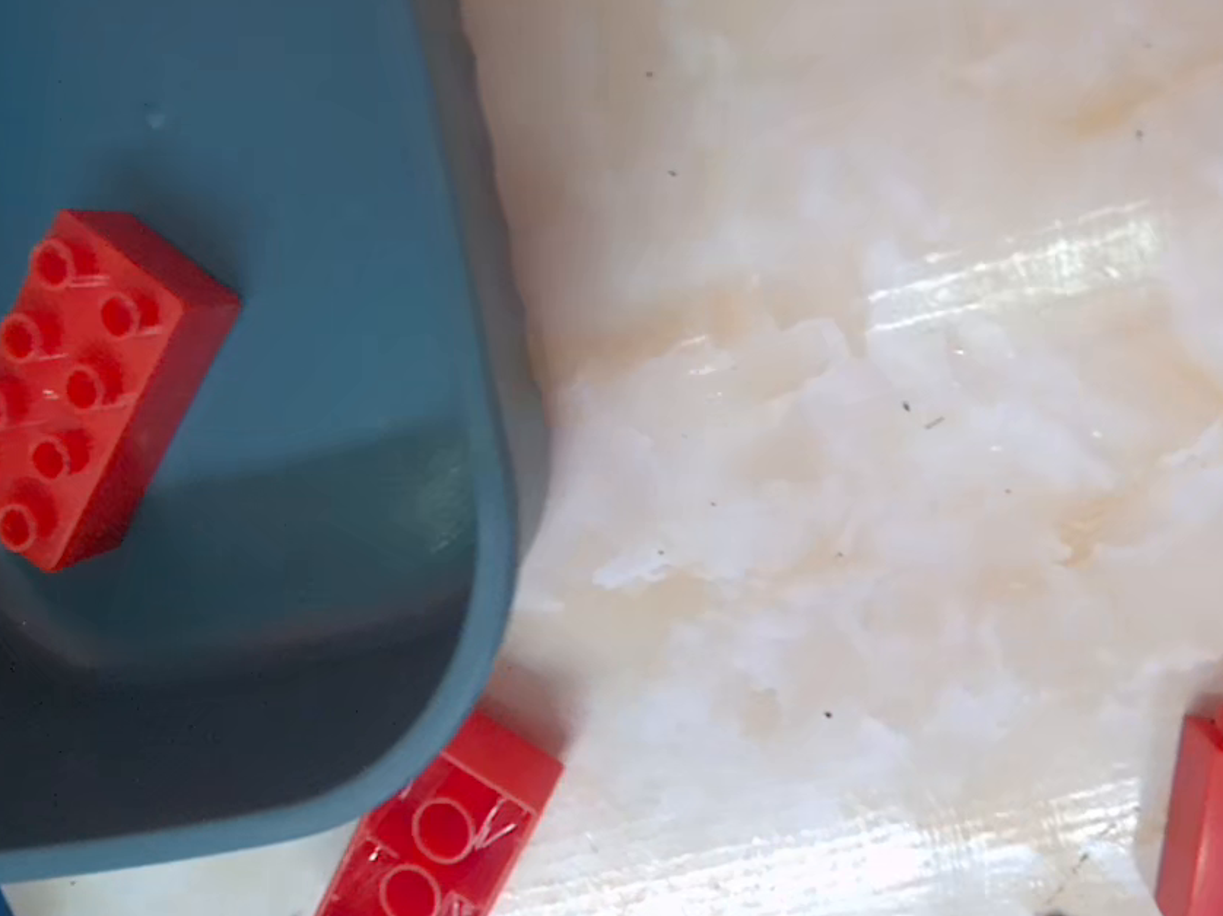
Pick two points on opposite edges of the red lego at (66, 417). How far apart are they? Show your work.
Real size ~ 6.7 cm
Edges: (1, 544), (159, 237)
Apparent size = sqrt((159 - 1)**2 + (544 - 237)**2) = 345 px
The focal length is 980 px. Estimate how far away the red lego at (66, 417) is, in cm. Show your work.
Depth = focal length * real size / apparent size = 980 * 6.7 / 345 = 19.0 cm
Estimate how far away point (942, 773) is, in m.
0.203
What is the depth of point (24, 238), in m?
0.213
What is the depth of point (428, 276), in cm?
20.1
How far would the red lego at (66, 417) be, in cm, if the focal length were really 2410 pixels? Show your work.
Depth = focal length * real size / apparent size = 2410 * 6.7 / 345 = 46.8 cm
